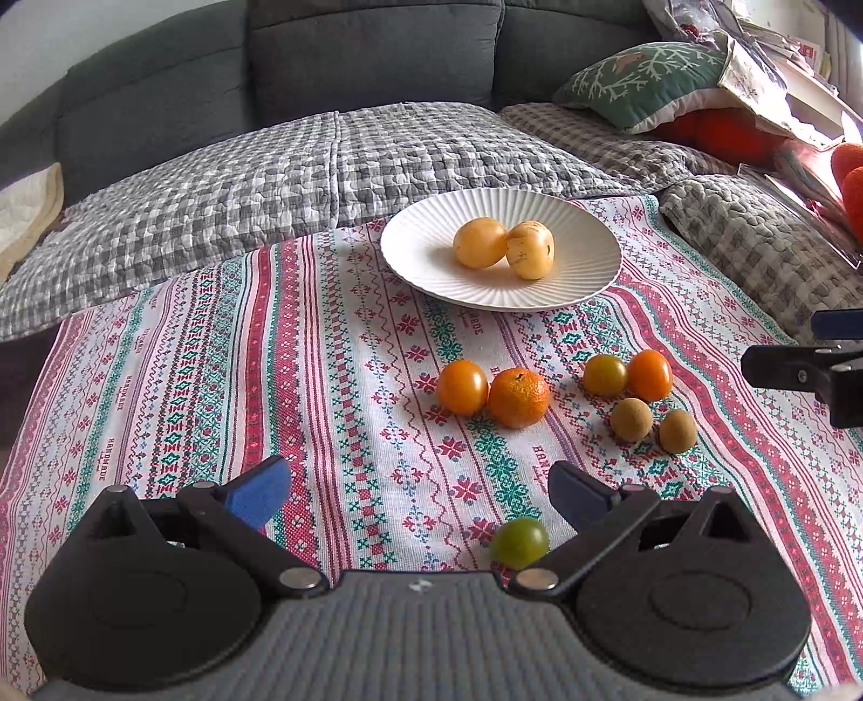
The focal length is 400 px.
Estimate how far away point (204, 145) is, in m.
0.73
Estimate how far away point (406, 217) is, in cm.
37.8
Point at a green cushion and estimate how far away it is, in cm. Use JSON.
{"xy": [642, 86], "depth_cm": 44.6}
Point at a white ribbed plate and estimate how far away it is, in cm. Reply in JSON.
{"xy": [418, 237], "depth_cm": 36.9}
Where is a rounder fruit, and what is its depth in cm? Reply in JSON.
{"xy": [519, 395], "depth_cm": 23.4}
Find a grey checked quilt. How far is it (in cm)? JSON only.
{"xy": [223, 200], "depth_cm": 41.3}
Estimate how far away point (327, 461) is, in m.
0.24
